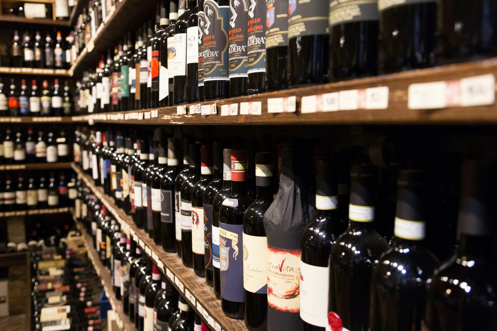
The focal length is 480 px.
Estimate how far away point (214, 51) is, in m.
0.897
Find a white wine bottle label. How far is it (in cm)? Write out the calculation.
Location: (314, 294)
Edges: (312, 265), (316, 326)
Span in the image = √((316 - 312)² + (326 - 265)²) = 61 px
Actual span ≈ 9.0 cm
Depth = focal length · actual span / span in the image = 480 · 9.0 / 61 = 70.8 cm
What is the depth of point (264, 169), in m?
0.851
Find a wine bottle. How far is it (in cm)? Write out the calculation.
Location: (234, 236)
Edges: (229, 317), (237, 150)
Span in the image = √((237 - 229)² + (317 - 150)²) = 167 px
Actual span ≈ 32.3 cm
Depth = focal length · actual span / span in the image = 480 · 32.3 / 167 = 92.8 cm
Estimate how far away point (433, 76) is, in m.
0.493
